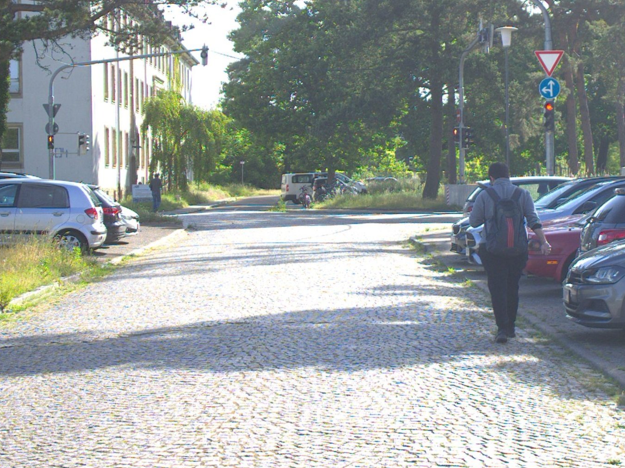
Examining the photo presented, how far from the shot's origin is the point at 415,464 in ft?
27.5

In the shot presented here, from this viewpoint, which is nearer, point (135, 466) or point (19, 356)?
point (135, 466)

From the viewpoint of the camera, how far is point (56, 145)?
7793 cm

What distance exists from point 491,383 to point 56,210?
719 inches

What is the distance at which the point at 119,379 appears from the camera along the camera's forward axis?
39.1ft

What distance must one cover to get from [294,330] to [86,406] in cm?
519

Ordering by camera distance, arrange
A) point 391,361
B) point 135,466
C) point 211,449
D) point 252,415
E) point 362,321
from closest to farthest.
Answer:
point 135,466 < point 211,449 < point 252,415 < point 391,361 < point 362,321

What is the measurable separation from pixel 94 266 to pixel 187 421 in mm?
16657

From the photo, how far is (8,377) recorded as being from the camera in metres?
12.3

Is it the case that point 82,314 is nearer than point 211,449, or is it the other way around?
point 211,449

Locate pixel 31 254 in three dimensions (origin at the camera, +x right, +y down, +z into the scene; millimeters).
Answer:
(-4605, 345, 25919)

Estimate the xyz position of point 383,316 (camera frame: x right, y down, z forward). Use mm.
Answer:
(788, 905, 17444)

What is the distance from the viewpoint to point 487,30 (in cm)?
6629

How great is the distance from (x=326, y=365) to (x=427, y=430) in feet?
10.8

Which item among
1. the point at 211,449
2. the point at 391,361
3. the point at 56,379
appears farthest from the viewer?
the point at 391,361

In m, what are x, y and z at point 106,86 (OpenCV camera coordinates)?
(-10.15, -7.23, 77.90)

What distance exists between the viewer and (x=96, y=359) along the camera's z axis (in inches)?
520

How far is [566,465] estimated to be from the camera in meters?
8.49

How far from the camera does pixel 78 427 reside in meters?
9.63

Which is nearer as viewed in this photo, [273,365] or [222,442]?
[222,442]

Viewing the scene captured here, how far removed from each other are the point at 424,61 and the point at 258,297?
173 feet

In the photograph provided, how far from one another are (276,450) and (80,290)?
45.6 feet

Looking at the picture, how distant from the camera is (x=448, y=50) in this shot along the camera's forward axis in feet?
243
